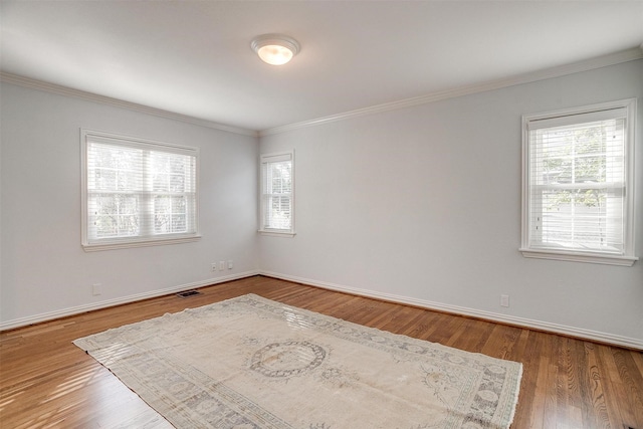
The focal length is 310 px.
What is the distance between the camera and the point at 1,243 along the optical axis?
3156mm

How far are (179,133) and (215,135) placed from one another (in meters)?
0.61

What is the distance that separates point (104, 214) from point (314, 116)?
315 centimetres

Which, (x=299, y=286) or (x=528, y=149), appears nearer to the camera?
(x=528, y=149)

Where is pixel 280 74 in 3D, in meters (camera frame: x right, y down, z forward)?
(-0.42, -1.46, 3.22)

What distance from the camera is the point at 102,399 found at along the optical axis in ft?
6.72

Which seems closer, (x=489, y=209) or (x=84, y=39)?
(x=84, y=39)

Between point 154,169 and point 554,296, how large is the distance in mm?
5122

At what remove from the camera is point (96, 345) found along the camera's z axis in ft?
9.25

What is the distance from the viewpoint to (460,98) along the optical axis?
3637 millimetres

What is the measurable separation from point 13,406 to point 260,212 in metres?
4.13

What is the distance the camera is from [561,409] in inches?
77.1

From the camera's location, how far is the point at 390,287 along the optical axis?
423 centimetres

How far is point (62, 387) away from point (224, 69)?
2.95 metres

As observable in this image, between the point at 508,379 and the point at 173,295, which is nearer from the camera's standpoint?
the point at 508,379

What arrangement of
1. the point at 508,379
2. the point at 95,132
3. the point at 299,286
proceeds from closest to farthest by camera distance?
the point at 508,379 → the point at 95,132 → the point at 299,286

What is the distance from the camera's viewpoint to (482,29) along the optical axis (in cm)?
240

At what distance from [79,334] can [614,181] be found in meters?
5.35

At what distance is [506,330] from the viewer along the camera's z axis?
3223 millimetres

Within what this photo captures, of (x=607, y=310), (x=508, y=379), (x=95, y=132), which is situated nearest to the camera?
(x=508, y=379)

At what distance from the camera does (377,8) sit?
2133 millimetres

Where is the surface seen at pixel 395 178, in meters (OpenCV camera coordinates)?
(1.00, -0.49, 4.16)

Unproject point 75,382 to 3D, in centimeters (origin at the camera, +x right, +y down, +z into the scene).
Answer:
(-178, 122, 224)
